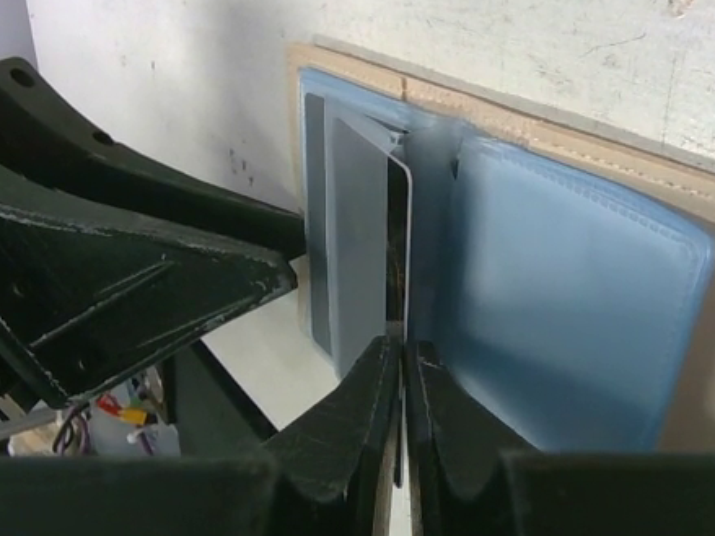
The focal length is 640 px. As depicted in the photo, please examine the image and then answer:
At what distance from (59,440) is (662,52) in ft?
2.677

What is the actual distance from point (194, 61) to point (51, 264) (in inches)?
4.91

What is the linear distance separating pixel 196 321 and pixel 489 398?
0.327ft

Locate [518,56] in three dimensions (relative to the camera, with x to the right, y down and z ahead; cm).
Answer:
(3.3, -4.4, 13.1)

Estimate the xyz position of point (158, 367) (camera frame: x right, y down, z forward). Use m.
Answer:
(-0.127, 0.064, 0.426)

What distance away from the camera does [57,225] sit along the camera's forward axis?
0.603 ft

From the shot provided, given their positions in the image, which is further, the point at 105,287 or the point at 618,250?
the point at 105,287

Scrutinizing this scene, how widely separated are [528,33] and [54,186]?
16.5 cm

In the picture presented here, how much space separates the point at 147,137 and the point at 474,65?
0.882ft

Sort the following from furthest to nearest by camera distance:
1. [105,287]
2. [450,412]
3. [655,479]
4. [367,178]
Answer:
[105,287], [367,178], [450,412], [655,479]

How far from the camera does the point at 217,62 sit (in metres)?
0.263

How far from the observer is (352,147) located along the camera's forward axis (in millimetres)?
170

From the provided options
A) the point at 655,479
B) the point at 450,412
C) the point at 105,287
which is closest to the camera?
the point at 655,479

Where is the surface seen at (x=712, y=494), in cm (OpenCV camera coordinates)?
(1.8, 1.2, 3.1)

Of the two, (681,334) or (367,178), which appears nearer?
(681,334)

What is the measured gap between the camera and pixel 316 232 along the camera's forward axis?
201 mm

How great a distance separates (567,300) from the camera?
117 mm

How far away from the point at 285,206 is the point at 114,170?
0.190ft

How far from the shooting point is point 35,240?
194 millimetres

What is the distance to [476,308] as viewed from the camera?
14.0 centimetres

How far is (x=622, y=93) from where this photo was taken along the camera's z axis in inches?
4.40

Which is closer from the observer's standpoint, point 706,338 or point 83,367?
point 706,338

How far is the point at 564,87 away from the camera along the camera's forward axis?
122 millimetres
